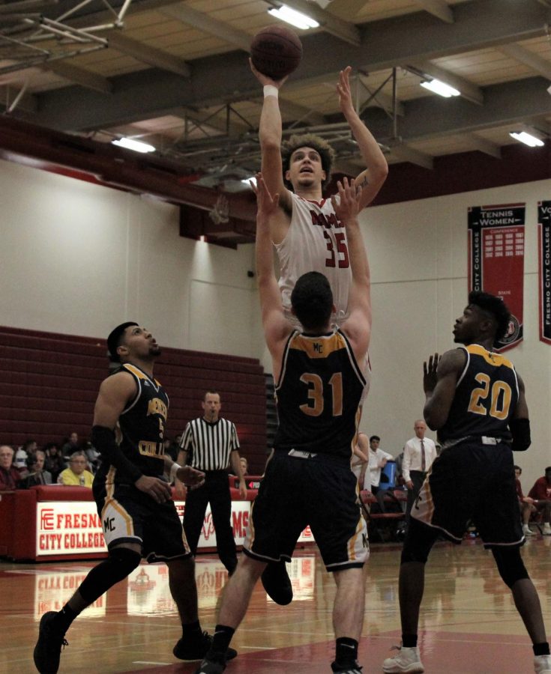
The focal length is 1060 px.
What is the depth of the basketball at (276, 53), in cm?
515.2
